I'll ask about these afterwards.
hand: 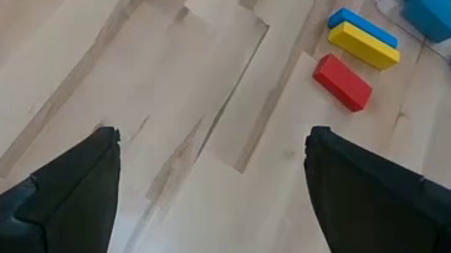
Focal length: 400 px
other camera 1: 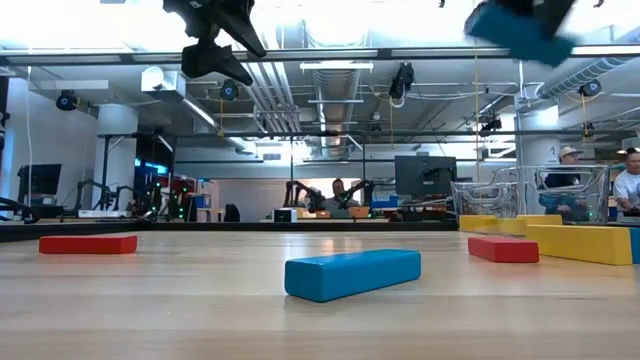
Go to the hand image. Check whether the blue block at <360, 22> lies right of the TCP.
Yes.

